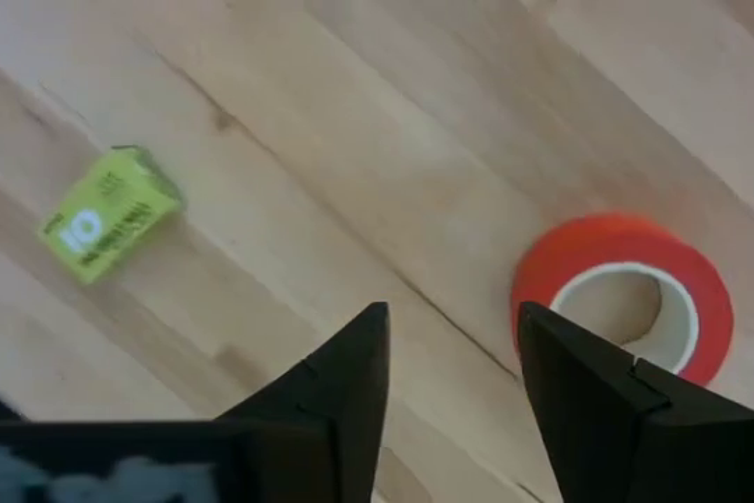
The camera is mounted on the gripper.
<question>whats the distance to the red tape roll from the gripper fingers
(A) 6.3 centimetres
(B) 3.0 centimetres
(C) 2.0 centimetres
(D) 4.3 centimetres</question>
<answer>(A)</answer>
